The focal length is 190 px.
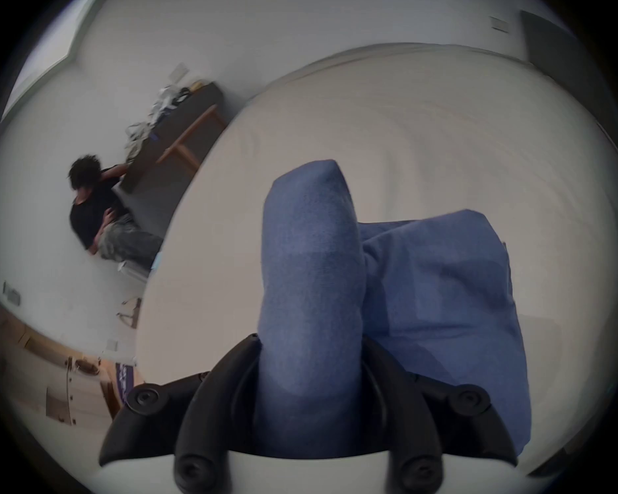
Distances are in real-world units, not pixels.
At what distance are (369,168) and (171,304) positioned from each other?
0.412 meters

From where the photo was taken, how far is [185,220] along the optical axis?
0.403 meters

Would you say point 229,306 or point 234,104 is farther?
point 234,104

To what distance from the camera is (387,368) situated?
0.209 feet

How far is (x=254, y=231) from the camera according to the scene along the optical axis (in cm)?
26.1

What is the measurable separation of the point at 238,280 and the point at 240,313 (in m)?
0.045

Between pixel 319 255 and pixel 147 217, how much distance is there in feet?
5.905

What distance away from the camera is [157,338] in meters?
0.275

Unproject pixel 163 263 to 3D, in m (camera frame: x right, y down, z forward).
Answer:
(-0.366, 0.042, 0.377)

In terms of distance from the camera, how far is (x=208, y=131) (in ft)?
2.759

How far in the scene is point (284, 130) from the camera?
0.376 m

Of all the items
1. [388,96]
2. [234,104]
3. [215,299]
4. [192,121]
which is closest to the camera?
[215,299]

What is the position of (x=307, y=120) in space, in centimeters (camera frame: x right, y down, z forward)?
(-0.4, -28.4, 35.8)

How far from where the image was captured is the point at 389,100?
281mm

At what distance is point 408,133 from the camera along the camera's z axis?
0.221m

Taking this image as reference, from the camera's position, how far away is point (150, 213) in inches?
47.92

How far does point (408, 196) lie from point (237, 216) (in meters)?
0.254

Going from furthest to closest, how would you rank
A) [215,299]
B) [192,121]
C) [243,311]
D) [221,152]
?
[192,121] → [221,152] → [215,299] → [243,311]

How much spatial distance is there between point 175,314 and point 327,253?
339mm

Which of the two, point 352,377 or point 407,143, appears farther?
point 407,143

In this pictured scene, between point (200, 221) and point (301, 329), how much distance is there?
37.8cm

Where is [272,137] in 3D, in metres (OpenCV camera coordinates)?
(-0.086, -0.256, 0.385)

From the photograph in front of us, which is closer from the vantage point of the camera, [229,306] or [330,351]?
[330,351]
